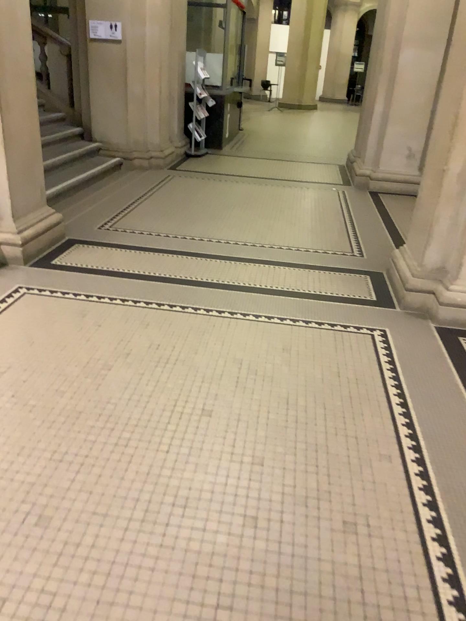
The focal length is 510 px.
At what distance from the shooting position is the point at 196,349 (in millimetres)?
2857

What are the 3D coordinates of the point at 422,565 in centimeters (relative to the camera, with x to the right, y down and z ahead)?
(62, 86, 168)

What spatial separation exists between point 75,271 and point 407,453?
2.60 meters

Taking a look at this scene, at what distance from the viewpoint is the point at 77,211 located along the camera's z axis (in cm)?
498

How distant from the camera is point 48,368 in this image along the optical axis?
8.48 feet

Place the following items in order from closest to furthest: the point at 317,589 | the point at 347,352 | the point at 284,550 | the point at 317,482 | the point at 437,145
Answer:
the point at 317,589, the point at 284,550, the point at 317,482, the point at 347,352, the point at 437,145

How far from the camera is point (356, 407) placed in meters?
2.46

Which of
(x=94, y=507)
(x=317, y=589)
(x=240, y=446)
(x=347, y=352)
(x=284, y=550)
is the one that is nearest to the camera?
(x=317, y=589)

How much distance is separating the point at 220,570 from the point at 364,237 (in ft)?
12.5

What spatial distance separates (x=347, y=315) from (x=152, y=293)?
4.28 feet

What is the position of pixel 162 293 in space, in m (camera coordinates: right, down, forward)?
(-0.47, -0.07, 3.51)

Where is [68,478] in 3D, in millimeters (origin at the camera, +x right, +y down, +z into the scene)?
(-616, 654, 1931)

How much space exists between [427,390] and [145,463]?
1.49 m

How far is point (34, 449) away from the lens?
6.77 ft

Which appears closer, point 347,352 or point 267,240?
point 347,352

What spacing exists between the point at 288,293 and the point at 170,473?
1.92m

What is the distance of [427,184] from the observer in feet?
11.3

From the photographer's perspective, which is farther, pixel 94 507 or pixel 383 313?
pixel 383 313

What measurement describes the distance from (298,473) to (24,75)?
10.4 feet

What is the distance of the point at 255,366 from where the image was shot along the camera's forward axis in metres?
2.74

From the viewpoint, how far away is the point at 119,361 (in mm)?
2691

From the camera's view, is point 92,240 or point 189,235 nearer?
point 92,240

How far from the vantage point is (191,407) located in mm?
2385
